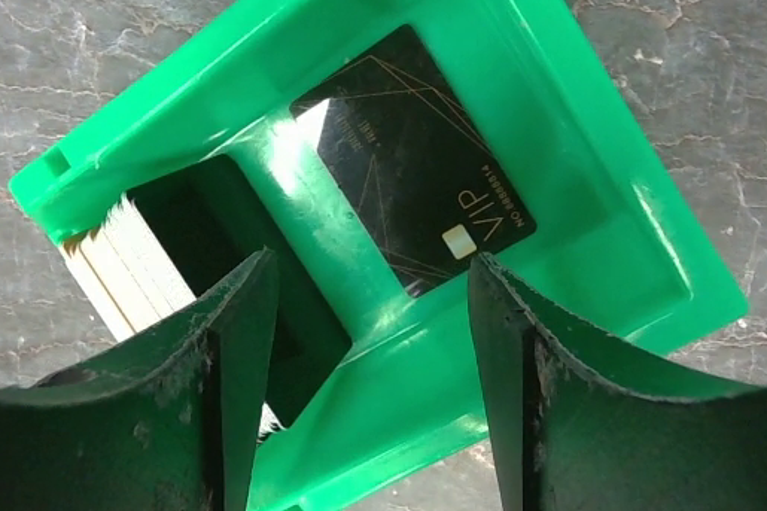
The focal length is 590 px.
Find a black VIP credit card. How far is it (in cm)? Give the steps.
Location: (402, 149)
Endpoints: (351, 205), (472, 125)
Size in the image = sqrt((472 - 351)^2 + (205 - 125)^2) = 145 px
Real size: about 5.2 cm
Depth = focal length * real size / size in the image = 590 * 5.2 / 145 = 21.2 cm
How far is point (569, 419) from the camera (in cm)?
7.4
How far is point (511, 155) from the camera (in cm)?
20.1
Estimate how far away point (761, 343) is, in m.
0.202
